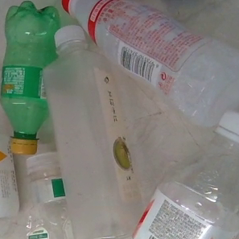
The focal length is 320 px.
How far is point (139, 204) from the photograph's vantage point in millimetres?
283

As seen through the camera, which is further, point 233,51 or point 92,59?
point 92,59

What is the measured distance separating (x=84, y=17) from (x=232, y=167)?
0.184 meters

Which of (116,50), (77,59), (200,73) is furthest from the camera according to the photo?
(77,59)

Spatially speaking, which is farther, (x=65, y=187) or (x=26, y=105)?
(x=26, y=105)

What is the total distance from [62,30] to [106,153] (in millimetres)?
131

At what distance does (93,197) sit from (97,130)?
0.188 feet

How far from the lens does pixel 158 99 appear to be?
30.2 cm

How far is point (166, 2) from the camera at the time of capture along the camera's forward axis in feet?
1.002

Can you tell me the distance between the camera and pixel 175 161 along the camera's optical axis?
290mm

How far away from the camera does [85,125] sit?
0.912 feet

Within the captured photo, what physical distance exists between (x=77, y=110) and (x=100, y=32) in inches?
2.77

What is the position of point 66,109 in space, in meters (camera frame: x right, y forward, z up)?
(-0.049, 0.287, 0.010)

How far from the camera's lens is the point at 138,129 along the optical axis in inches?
12.21

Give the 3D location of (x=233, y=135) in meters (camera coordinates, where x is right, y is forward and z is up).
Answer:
(0.074, 0.225, -0.011)

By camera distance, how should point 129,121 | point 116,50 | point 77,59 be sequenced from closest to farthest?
point 116,50 → point 77,59 → point 129,121

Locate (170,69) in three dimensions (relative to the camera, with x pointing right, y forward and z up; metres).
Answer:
(0.035, 0.232, 0.034)

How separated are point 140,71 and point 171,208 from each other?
10.7cm

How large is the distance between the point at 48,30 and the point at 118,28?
10.0 centimetres

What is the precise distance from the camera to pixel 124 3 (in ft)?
0.907

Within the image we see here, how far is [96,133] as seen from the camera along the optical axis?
0.275 m

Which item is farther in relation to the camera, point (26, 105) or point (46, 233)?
point (26, 105)

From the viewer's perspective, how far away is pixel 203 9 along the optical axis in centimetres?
28.9
